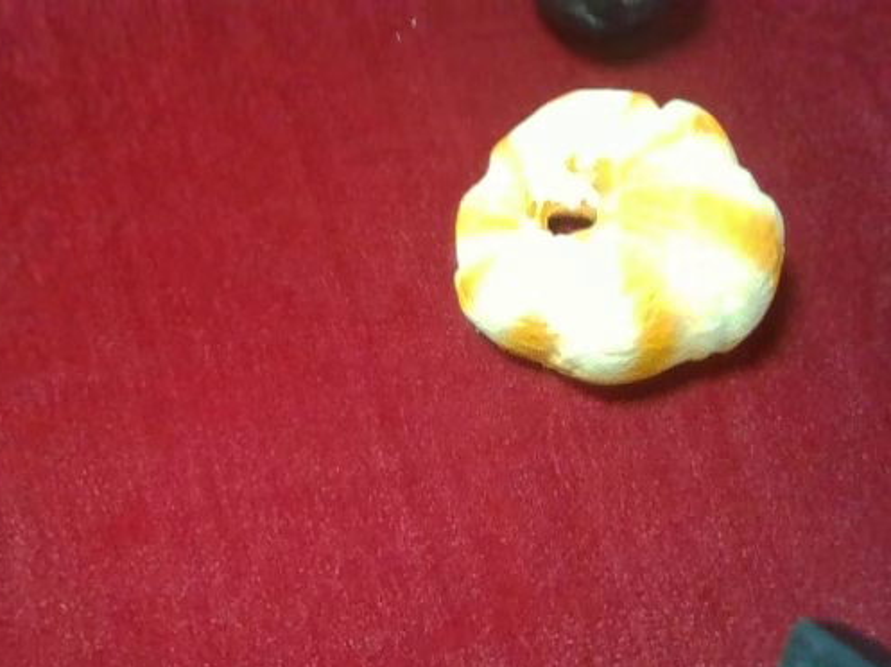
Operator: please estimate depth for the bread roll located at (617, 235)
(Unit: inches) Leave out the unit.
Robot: 13.9
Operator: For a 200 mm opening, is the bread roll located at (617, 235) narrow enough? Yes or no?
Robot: Yes
